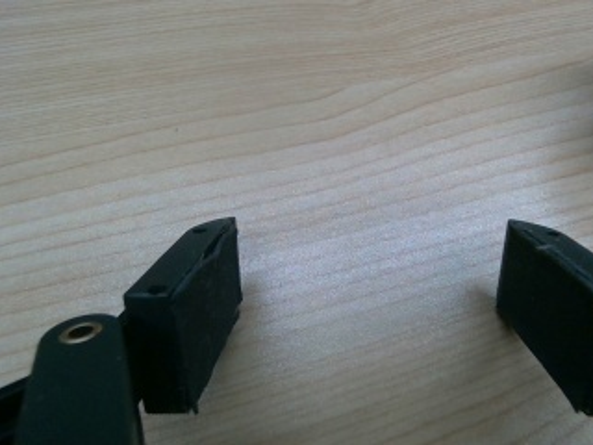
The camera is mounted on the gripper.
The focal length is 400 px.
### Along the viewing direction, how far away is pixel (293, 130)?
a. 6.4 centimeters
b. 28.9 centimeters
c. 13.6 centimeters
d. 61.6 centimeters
c

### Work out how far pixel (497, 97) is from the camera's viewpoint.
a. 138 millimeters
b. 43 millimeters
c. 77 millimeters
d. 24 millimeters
a

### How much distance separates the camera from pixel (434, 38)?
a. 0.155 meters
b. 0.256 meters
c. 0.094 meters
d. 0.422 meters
a

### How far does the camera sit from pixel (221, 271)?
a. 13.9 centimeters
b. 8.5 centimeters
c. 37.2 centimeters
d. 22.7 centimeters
b

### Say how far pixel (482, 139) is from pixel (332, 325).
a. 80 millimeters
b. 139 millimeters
a

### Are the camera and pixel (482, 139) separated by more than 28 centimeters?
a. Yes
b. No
b

